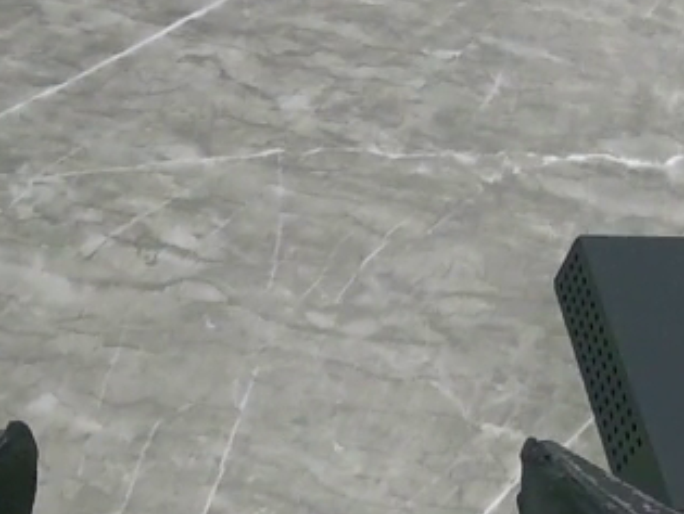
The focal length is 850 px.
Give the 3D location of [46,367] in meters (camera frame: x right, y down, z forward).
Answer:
(-0.090, 0.034, 0.254)

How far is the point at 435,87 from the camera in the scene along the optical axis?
37.0 centimetres

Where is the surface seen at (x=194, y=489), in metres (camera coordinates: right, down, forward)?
(-0.042, 0.066, 0.234)

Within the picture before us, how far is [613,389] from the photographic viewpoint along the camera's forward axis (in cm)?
25.9

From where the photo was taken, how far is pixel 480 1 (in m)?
0.42

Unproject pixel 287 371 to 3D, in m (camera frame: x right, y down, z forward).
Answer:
(-0.017, 0.036, 0.265)

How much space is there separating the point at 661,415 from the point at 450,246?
0.322 ft

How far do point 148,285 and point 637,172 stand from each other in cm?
20.0

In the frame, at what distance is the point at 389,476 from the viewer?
0.25 meters

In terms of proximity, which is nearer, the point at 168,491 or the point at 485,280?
the point at 168,491

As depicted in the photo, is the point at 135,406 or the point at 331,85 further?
the point at 331,85

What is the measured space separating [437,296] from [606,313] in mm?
57

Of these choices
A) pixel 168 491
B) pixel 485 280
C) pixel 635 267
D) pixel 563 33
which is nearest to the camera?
pixel 168 491

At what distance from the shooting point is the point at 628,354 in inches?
10.10

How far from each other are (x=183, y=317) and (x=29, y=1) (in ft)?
0.60

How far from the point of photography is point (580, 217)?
1.080ft

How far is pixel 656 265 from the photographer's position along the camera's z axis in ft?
0.93

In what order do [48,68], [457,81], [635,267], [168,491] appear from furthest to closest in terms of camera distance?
[457,81]
[48,68]
[635,267]
[168,491]

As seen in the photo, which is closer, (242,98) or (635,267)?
(635,267)

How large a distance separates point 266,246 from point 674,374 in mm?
139

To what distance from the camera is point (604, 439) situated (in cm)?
26.1

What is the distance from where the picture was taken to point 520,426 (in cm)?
26.3

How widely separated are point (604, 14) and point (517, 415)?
0.786ft
